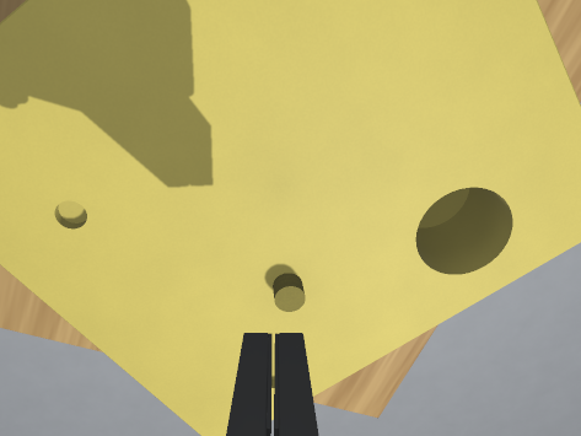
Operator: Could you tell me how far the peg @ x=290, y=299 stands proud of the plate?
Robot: 0.008 metres.
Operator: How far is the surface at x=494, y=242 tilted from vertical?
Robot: 0°.
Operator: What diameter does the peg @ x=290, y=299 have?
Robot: 0.011 metres.
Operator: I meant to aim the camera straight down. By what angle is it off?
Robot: 27°.
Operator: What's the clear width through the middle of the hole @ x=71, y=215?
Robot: 0.010 metres.
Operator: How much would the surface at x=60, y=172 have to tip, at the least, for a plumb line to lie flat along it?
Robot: 90°.
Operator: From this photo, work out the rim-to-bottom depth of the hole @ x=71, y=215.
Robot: 0.004 metres.
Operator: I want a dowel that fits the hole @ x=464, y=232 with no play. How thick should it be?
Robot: 0.034 metres.
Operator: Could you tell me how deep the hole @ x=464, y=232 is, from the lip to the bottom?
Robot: 0.037 metres.
